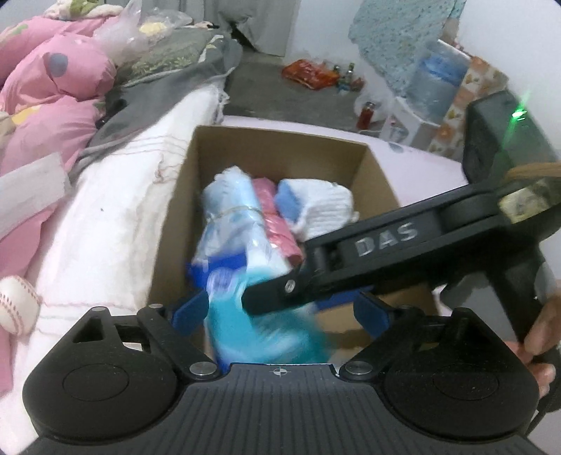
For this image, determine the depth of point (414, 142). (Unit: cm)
110.2 cm
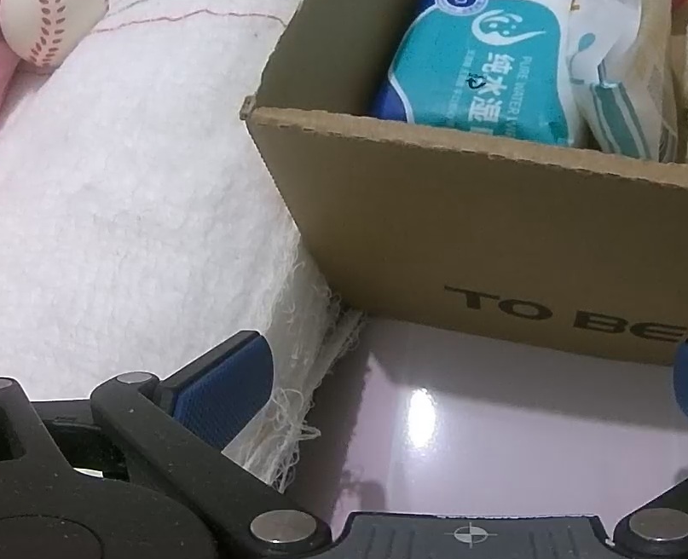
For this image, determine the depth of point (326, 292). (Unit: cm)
23.5 cm
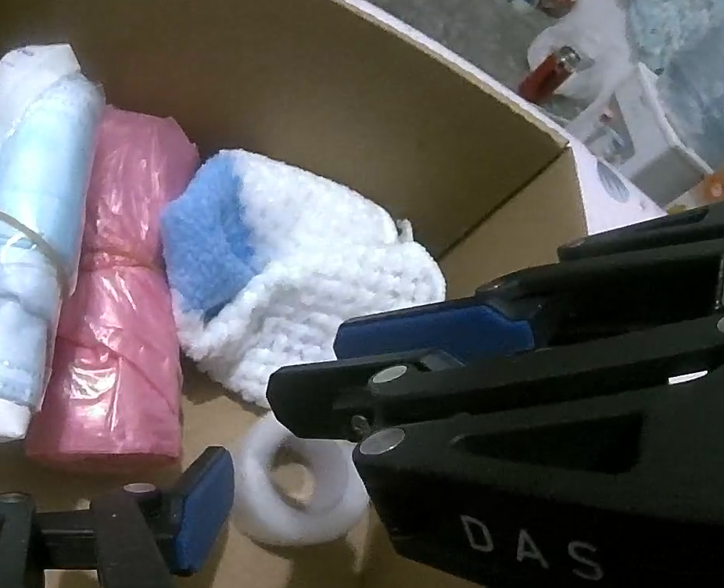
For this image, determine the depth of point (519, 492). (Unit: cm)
5.8 cm
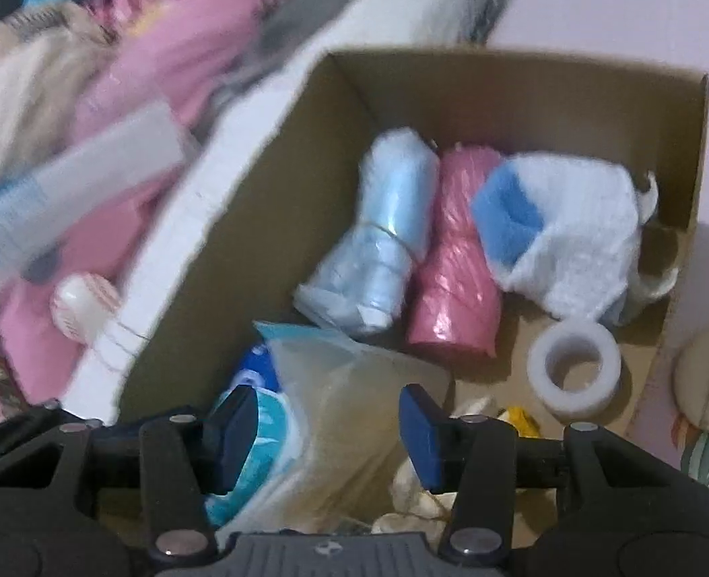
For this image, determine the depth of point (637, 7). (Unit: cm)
31.4 cm
